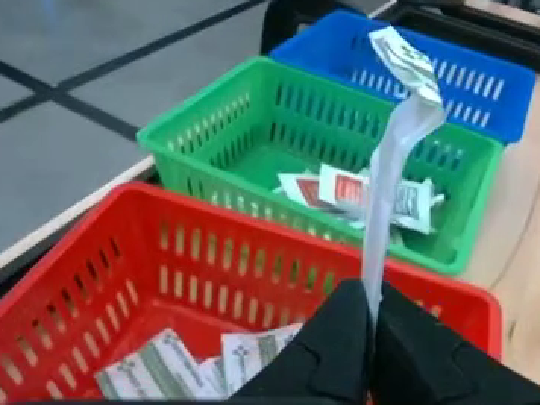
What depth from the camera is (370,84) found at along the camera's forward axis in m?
0.38

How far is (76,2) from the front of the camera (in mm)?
2653

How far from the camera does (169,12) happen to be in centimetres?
265.8

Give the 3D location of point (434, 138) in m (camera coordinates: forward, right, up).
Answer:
(0.265, 0.091, 0.035)

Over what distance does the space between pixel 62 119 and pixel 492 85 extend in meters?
1.77

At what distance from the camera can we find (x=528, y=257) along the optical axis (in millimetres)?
265

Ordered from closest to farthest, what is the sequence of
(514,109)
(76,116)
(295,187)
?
(295,187)
(514,109)
(76,116)

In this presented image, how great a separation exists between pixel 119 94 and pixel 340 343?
206.7 cm

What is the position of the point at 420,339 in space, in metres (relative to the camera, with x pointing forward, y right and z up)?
(0.073, 0.023, -0.021)

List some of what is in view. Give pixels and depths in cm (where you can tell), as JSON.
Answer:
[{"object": "red bin", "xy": [106, 282], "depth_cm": 19.4}, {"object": "pale-green wrapped strip", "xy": [389, 169]}]

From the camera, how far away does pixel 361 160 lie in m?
0.29

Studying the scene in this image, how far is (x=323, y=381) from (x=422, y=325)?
0.081 feet

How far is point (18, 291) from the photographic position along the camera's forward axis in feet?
0.52

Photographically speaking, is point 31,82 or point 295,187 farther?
point 31,82

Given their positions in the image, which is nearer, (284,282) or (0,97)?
(284,282)

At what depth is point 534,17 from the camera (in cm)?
58.2

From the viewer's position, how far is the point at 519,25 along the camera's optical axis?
506mm

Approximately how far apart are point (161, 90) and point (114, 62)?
0.31 m
